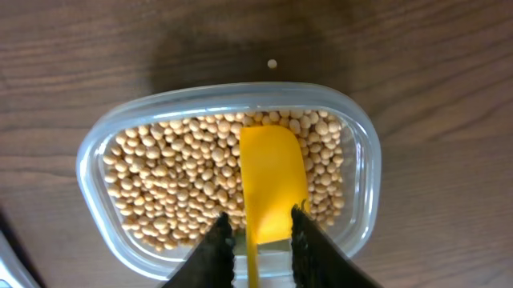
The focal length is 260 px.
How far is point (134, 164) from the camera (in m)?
0.145
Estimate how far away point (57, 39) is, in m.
0.177
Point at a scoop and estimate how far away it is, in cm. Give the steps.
Pixel: (271, 158)
Edge pixels: (246, 207), (308, 203)
Span in pixels = √((308 - 246)² + (207 - 203)²) = 62 px
True span ≈ 3.1 cm
Depth = focal length × true span / span in pixels = 260 × 3.1 / 62 = 13.0 cm
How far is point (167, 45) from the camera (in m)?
0.179
